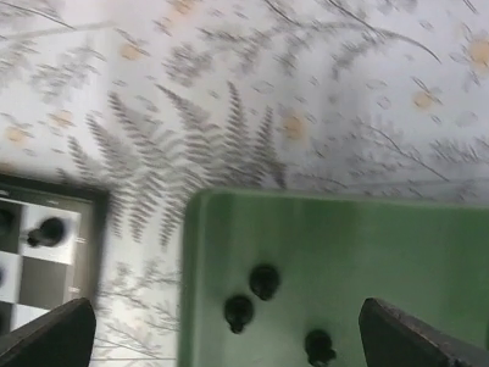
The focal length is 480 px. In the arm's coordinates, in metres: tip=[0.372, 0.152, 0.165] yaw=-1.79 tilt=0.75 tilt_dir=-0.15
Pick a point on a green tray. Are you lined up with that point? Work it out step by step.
Green tray: at (485, 273)
Where the gripper would land, going straight down: (244, 251)
Offset right in the picture ≈ 0.151 m
Offset up in the picture ≈ -0.016 m
Picture right, in the arm's axes = (cos(yaw), sin(yaw)) = (cos(-1.79), sin(-1.79)) = (-0.217, -0.976)
Picture up, in the arm's axes = (-sin(yaw), cos(yaw)) = (0.976, -0.217)
Move = offset right · picture right + offset up · picture up = 0.151 · (-0.217, -0.976) + (-0.016) · (0.976, -0.217) = (-0.048, -0.144) m
Goal = tip + move = (0.372, 0.152) + (-0.048, -0.144) = (0.324, 0.008) m
Length of the move = √((-0.048)² + (-0.144)²) = 0.152 m
Lined up (within 0.02 m)? 0.152 ≥ 0.02, so no
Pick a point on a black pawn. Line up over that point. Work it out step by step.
Black pawn: at (49, 233)
Where the gripper would land, going straight down: (244, 251)
Offset right in the picture ≈ -0.116 m
Offset up in the picture ≈ 0.014 m
Picture right, in the arm's axes = (cos(yaw), sin(yaw)) = (cos(-1.79), sin(-1.79)) = (-0.217, -0.976)
Picture up, in the arm's axes = (-sin(yaw), cos(yaw)) = (0.976, -0.217)
Move = offset right · picture right + offset up · picture up = -0.116 · (-0.217, -0.976) + 0.014 · (0.976, -0.217) = (0.039, 0.110) m
Goal = tip + move = (0.372, 0.152) + (0.039, 0.110) = (0.411, 0.262) m
Length of the move = √(0.039² + 0.110²) = 0.117 m
Lined up before the move (within 0.02 m)? 0.117 ≥ 0.02, so no
